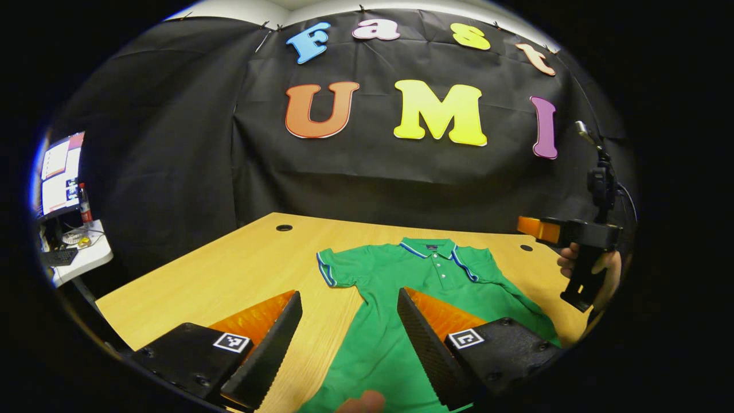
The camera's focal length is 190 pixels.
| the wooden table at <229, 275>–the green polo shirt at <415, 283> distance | 391 millimeters |
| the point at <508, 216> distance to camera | 524 millimeters |
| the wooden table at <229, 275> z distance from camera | 294 millimeters |
